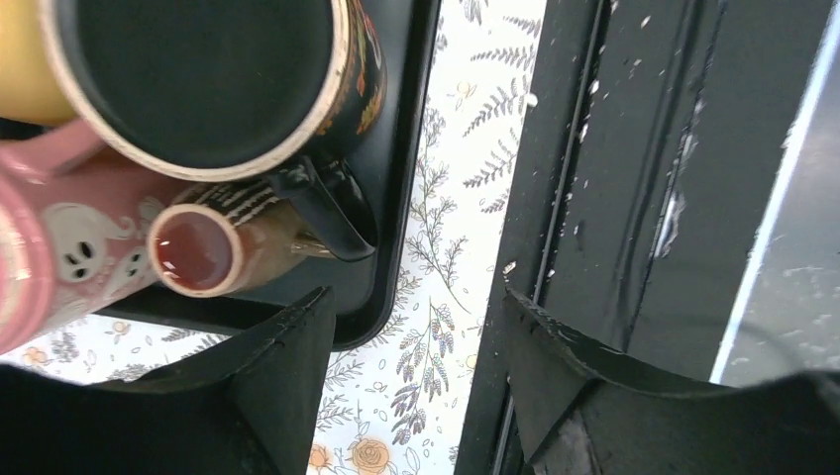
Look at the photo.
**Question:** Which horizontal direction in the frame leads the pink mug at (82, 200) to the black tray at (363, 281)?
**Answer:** right

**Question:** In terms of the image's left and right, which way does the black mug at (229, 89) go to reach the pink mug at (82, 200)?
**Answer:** left

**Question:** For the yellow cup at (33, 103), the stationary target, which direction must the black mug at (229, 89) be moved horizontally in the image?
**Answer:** left

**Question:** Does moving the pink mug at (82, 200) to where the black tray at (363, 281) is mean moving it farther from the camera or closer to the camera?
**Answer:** farther

